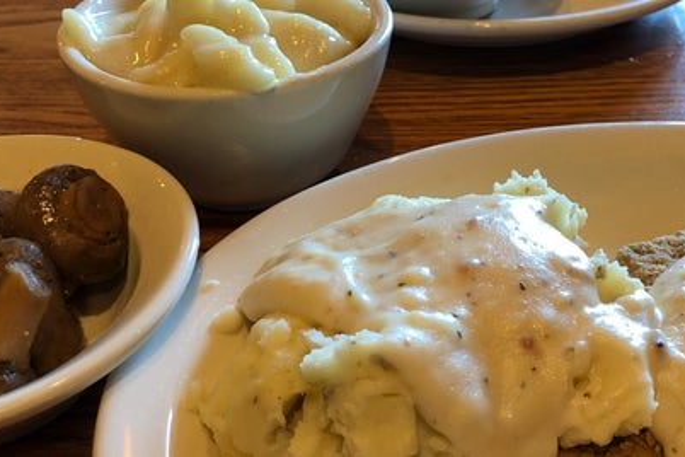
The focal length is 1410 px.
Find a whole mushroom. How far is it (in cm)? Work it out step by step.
Position in the image: (74, 224)
Endpoints: (29, 181), (123, 270)
Size in pixels = √((123 - 29)² + (270 - 181)²) = 129 px
Real size ≈ 3.2 cm
Distance = focal length · real size / size in pixels = 1410 · 3.2 / 129 = 35.0 cm
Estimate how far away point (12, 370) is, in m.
0.314
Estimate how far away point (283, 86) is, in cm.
37.1
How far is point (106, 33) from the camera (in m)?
0.396
